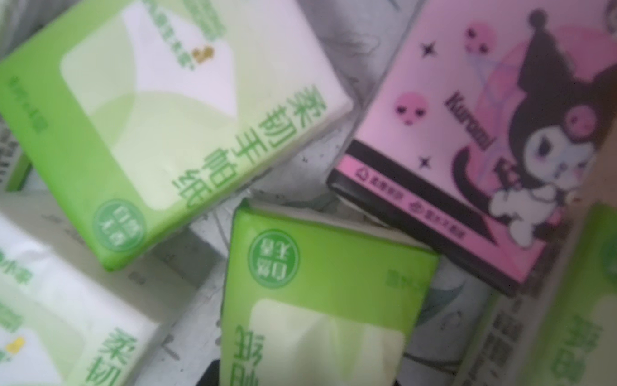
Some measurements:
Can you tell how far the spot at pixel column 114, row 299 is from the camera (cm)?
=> 7.1 cm
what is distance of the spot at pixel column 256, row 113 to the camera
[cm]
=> 7.1 cm
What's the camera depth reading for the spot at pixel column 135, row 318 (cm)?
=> 7.2 cm
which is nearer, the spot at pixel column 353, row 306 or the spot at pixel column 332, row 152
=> The spot at pixel column 353, row 306
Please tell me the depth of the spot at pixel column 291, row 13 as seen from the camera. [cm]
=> 7.0 cm
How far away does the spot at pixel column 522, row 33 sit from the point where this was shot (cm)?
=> 7.2 cm
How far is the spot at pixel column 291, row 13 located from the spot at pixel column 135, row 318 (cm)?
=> 7.6 cm
